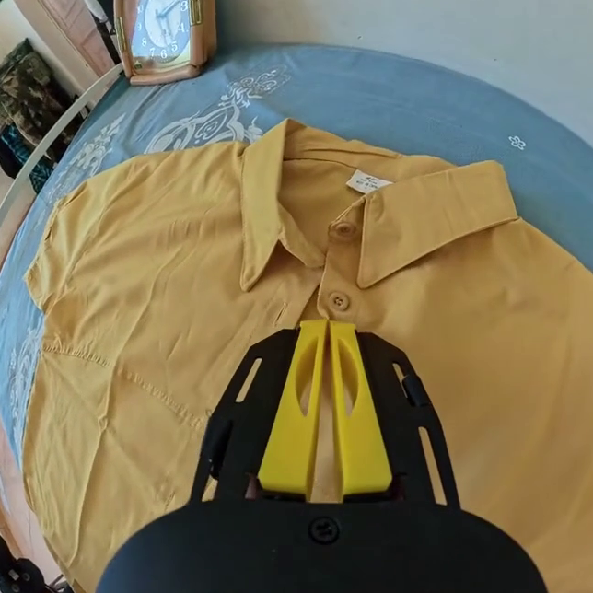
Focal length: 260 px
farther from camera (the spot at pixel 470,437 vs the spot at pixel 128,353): The spot at pixel 128,353.
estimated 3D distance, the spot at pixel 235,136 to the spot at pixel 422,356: 34.4 cm.
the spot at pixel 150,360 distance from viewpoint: 23.5 cm.
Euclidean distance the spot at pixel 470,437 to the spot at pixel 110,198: 53.7 cm.
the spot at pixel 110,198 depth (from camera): 34.0 cm.
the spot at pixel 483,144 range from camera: 22.0 cm.
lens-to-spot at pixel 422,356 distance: 16.8 cm.
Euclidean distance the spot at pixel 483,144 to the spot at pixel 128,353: 45.9 cm.
